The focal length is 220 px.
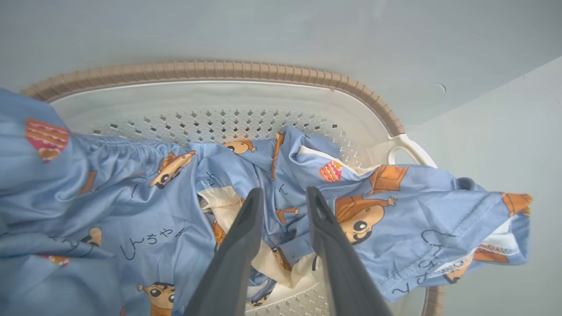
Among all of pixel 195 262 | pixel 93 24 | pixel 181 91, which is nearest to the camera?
pixel 93 24

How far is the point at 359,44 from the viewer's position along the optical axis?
0.484ft

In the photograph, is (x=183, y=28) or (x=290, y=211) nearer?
(x=183, y=28)

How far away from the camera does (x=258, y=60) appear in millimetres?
152

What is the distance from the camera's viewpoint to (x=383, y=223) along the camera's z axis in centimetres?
15.8

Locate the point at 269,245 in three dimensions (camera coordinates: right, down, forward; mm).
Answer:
(-11, 85, 229)

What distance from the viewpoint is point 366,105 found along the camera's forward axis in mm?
184

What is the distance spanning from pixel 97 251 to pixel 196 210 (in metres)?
0.073

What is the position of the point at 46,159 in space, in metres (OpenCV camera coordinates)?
(-0.106, -0.003, 0.093)

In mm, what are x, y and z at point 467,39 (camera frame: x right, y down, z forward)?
(142, -96, 155)

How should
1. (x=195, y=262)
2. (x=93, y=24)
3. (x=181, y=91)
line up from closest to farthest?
(x=93, y=24)
(x=181, y=91)
(x=195, y=262)

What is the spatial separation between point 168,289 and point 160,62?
17.4 centimetres

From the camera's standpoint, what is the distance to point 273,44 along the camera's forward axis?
0.455 ft

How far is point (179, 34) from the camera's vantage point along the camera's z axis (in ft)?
0.396

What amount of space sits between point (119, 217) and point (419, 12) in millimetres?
250

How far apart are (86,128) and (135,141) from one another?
0.032m

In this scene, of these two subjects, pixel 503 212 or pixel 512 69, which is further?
pixel 512 69

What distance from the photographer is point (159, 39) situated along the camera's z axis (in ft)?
0.400

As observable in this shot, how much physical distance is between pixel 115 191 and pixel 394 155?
0.228 metres

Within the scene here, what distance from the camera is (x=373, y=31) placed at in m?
0.137

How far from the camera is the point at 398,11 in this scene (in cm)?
12.4

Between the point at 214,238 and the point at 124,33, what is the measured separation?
0.160 meters
